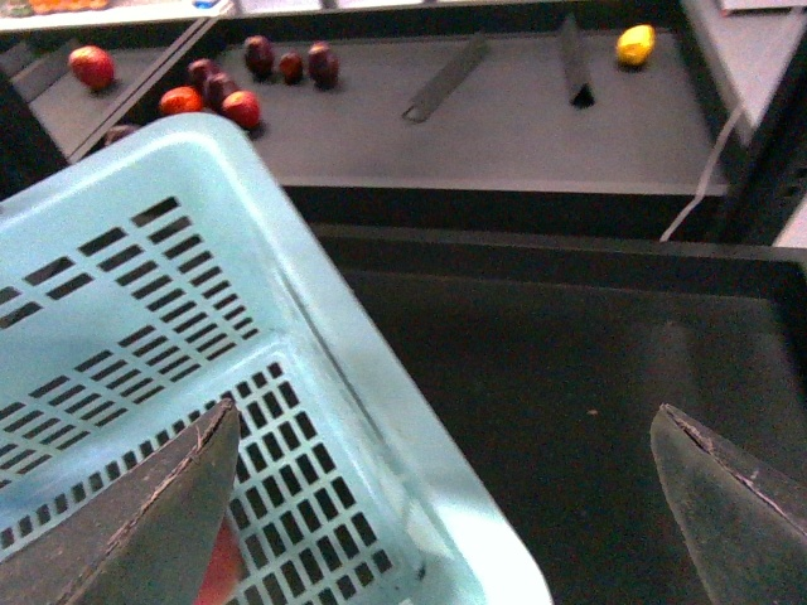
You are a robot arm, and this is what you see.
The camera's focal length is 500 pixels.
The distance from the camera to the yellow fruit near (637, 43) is 1.022 m.
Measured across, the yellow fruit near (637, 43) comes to 0.072 m.
